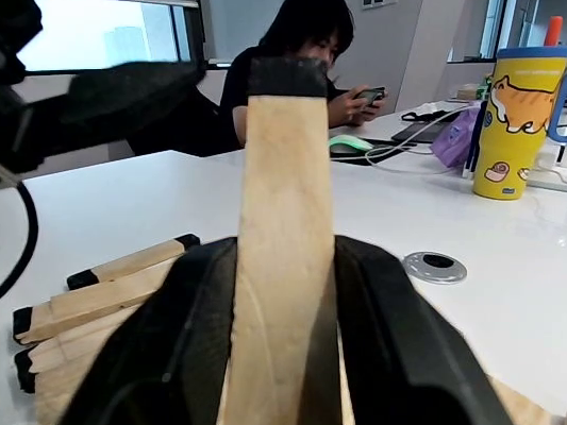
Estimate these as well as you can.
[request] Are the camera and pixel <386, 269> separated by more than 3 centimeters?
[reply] yes
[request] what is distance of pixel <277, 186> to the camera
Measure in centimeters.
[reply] 10.0
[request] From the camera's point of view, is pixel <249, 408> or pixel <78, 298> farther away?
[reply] pixel <78, 298>
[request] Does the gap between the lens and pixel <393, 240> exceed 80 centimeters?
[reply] no
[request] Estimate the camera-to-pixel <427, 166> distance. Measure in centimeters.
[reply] 69.9
